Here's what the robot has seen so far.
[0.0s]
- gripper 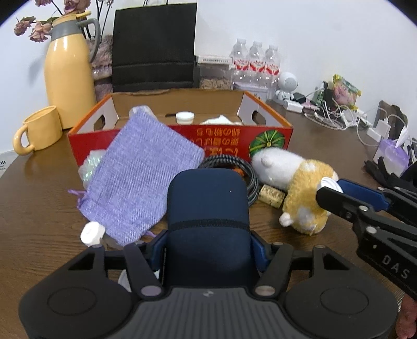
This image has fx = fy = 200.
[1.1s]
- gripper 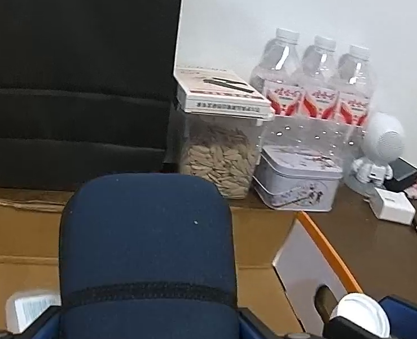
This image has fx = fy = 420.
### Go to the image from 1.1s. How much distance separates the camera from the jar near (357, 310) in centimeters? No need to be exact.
17

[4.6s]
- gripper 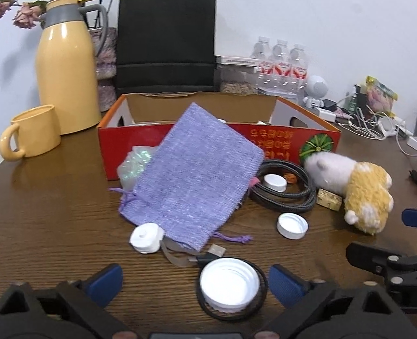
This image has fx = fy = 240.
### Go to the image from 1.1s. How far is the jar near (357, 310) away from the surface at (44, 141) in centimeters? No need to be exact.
42

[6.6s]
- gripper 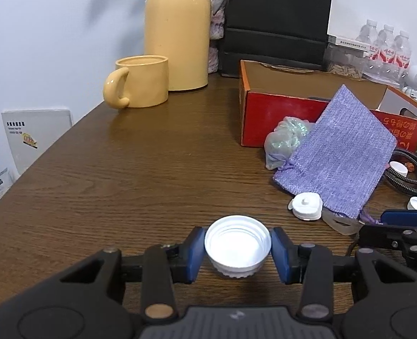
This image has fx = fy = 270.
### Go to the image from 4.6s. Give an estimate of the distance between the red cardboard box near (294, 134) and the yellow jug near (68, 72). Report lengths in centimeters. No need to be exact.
43

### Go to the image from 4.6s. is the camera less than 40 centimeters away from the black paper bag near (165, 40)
No

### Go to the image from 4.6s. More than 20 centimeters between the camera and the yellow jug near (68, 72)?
Yes

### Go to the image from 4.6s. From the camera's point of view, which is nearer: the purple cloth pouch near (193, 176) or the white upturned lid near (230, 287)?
white upturned lid

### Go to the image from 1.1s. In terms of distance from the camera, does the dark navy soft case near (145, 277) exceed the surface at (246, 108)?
No

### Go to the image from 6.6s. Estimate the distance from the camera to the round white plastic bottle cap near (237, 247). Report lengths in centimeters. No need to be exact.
15

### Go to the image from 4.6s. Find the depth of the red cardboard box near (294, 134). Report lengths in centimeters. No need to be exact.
30

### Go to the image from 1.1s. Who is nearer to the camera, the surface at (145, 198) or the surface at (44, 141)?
surface at (145, 198)

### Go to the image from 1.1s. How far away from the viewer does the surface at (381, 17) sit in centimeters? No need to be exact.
61

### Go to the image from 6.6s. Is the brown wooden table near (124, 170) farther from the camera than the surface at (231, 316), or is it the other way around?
brown wooden table near (124, 170)

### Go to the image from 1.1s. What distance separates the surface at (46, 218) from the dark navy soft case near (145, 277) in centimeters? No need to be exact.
25

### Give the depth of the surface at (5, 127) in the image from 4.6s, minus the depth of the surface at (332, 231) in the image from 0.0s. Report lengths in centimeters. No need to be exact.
43

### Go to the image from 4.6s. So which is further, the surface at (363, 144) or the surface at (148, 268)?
surface at (363, 144)

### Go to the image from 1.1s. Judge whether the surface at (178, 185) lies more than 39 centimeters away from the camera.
No

